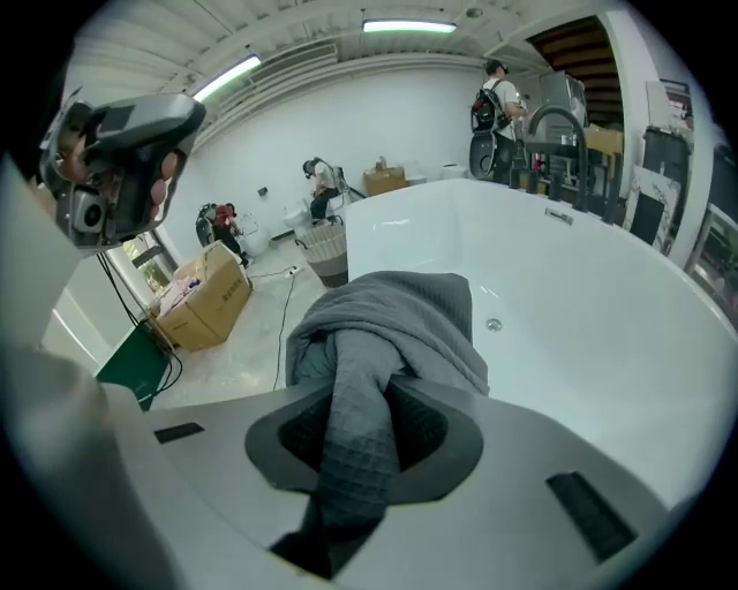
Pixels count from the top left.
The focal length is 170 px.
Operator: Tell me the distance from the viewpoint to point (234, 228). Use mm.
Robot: Around 2400 mm
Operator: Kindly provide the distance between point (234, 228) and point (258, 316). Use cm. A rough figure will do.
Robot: Around 210 cm
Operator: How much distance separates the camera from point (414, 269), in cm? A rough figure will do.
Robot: Around 101 cm
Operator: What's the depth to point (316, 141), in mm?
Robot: Around 2427 mm
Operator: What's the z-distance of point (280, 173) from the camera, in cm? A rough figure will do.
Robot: Around 267 cm
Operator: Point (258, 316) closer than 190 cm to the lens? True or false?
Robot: True
